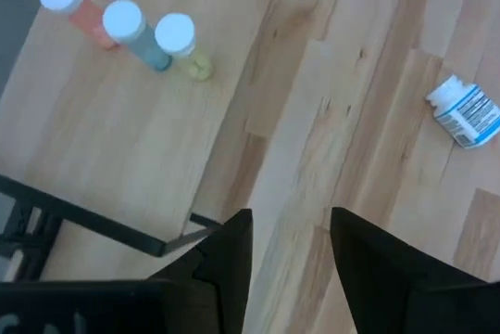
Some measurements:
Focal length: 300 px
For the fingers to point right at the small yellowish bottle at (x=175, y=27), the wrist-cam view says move up.
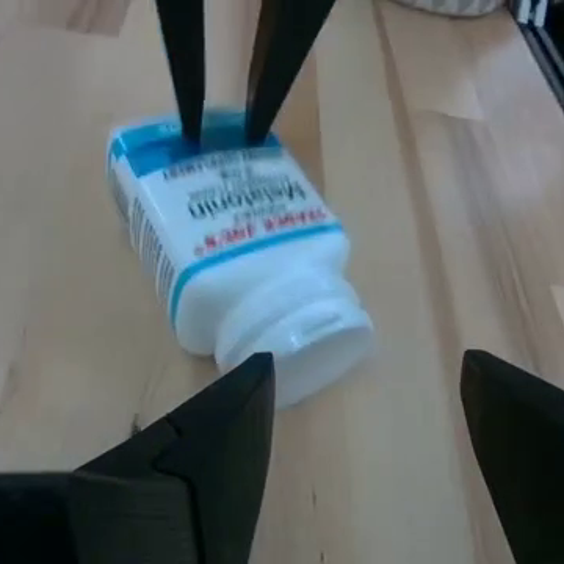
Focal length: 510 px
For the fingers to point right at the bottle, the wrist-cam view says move up.
